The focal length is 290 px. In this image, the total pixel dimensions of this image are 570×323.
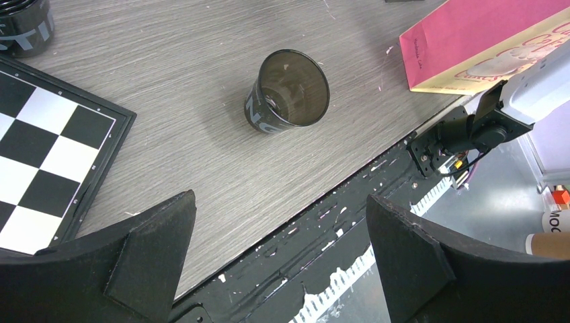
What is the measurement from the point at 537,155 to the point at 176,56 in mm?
843

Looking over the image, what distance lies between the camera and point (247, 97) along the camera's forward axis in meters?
0.365

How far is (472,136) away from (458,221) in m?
0.168

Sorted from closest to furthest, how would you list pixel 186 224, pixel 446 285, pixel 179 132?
1. pixel 446 285
2. pixel 186 224
3. pixel 179 132

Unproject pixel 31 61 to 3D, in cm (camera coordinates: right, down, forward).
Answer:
(-25.6, -10.3, 29.1)

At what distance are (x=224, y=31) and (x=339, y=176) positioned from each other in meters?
0.264

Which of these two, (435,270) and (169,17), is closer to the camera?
(435,270)

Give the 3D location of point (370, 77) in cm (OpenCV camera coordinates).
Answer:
(15.0, -14.9, 50.5)

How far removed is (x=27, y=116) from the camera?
26.6 cm

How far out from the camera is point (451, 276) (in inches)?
2.91

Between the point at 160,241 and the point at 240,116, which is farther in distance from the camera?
the point at 240,116

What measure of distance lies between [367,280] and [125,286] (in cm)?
41.0

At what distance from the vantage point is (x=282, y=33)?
0.435 m

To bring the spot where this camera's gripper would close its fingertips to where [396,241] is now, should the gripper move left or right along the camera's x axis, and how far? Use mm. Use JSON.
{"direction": "right", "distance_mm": 45}

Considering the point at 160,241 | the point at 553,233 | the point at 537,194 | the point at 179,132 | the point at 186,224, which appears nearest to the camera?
the point at 160,241

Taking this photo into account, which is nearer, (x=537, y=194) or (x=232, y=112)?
(x=232, y=112)

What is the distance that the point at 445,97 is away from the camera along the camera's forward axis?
595 millimetres

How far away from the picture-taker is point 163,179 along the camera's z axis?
329mm

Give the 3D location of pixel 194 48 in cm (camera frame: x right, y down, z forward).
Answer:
(-11.5, -14.6, 37.0)

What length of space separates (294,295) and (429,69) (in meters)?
0.432

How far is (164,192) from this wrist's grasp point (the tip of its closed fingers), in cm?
22.4

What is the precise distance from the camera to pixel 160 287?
10.7cm

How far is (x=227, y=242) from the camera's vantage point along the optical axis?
0.351m

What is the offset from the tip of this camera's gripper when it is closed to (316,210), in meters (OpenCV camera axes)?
(0.047, 0.049, 0.264)

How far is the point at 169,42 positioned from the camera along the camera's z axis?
0.357 metres

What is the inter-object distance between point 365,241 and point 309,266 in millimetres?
105

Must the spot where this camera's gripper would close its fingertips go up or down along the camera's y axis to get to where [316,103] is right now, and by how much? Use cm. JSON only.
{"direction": "up", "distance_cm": 8.8}
